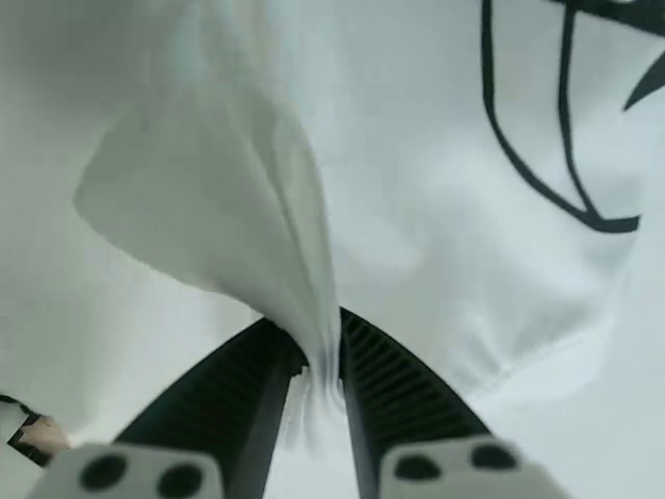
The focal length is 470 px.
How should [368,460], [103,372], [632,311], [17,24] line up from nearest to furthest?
[368,460], [17,24], [632,311], [103,372]

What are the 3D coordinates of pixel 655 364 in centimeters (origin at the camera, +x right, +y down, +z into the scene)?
(12.8, 4.7, 18.4)

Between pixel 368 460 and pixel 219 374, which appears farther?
pixel 219 374

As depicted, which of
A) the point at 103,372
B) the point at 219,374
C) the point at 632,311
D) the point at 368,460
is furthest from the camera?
the point at 103,372

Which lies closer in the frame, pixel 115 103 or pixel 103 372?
pixel 115 103

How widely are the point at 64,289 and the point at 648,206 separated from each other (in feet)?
0.677

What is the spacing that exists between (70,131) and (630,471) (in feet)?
0.886

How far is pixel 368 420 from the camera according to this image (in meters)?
0.089

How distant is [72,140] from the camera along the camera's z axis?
0.154 metres

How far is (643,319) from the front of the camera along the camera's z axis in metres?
0.172

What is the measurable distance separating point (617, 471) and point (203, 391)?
213 millimetres

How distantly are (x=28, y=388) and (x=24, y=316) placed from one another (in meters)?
0.040

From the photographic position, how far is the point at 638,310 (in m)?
0.169

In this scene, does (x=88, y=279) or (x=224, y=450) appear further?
(x=88, y=279)

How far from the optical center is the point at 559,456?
21.1 centimetres

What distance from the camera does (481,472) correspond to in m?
0.074

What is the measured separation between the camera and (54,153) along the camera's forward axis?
0.516 feet

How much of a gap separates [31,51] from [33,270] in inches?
3.39

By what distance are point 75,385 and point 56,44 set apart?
0.472ft

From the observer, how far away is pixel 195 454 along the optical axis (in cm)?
7.7

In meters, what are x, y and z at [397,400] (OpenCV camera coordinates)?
(0.014, 0.031, 0.094)

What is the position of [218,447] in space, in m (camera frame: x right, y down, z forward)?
(-0.019, 0.035, 0.082)

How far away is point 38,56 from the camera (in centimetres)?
14.1
